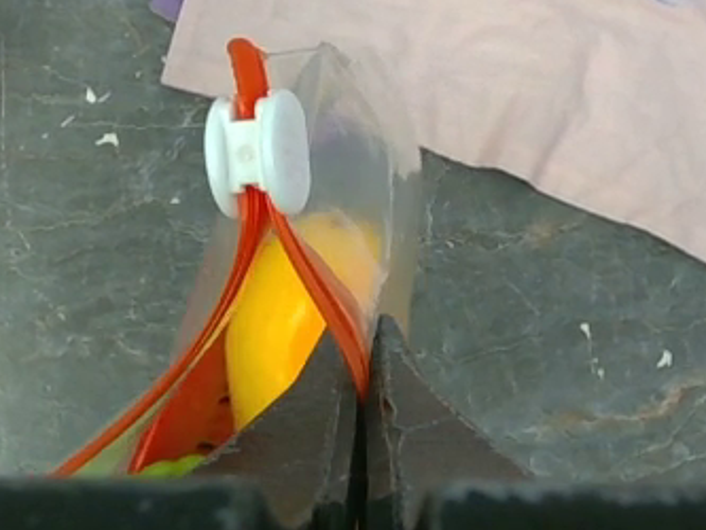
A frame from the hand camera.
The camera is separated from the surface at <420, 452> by three inches.
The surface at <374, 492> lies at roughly three inches from the camera.
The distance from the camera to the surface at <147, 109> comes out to seventeen inches.
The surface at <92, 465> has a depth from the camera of fifteen inches.
